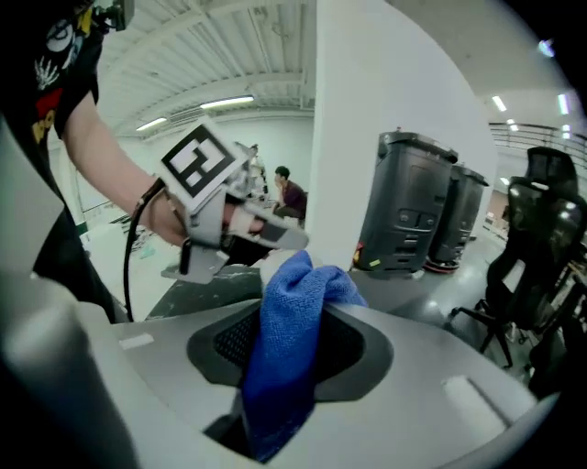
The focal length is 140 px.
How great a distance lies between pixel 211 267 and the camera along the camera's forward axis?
0.451 ft

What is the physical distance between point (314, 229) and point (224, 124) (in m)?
4.49

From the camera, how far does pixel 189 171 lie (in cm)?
9.4

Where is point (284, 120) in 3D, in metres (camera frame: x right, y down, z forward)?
(-0.222, -2.958, 3.058)

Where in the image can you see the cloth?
[286,358]

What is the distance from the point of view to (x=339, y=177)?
0.51 meters

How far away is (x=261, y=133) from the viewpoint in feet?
10.54

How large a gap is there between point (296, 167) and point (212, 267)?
3.82 m

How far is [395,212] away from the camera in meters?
0.71

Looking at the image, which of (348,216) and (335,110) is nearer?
(335,110)

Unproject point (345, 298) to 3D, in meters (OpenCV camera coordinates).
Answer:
(0.039, 0.050, 0.096)

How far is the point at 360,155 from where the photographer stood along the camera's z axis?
1.536ft

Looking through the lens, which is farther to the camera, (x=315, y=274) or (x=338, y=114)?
(x=338, y=114)

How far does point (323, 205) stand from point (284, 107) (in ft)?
12.61

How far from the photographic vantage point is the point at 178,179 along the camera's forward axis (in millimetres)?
92

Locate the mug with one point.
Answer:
[272,265]

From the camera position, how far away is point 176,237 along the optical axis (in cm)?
12.7

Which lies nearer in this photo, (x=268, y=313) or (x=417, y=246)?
(x=268, y=313)

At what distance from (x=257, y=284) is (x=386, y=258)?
0.94m
